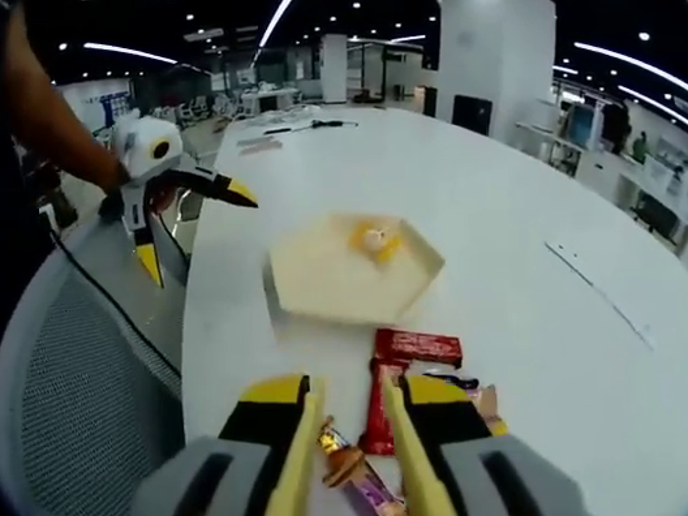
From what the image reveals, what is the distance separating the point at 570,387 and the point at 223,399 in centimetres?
35.5

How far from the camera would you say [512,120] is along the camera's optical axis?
2223mm

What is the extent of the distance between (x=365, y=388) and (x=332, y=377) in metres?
0.03

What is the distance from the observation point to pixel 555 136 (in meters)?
1.73

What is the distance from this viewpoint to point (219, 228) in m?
0.45

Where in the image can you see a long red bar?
(379,409)

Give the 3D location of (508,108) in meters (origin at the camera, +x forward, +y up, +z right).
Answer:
(2.147, 1.553, 1.687)

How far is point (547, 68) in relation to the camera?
1935mm

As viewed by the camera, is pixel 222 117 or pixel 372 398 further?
pixel 222 117

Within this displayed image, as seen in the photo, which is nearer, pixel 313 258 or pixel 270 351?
pixel 270 351

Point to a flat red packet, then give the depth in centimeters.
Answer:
(418, 347), 24.6 centimeters

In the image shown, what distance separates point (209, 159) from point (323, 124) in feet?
2.58

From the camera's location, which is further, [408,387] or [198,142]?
[198,142]

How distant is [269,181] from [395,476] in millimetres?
608

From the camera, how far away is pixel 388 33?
4677 millimetres

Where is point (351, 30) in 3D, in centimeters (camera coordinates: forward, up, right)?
(467.4, 520.8, 9.0)

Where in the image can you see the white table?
(558, 342)

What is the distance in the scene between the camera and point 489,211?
1.614 ft

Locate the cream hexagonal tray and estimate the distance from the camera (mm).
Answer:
(323,287), 326 mm

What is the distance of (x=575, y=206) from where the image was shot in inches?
21.26

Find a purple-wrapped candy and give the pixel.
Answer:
(364, 493)

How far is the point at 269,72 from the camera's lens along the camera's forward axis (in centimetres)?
525.3
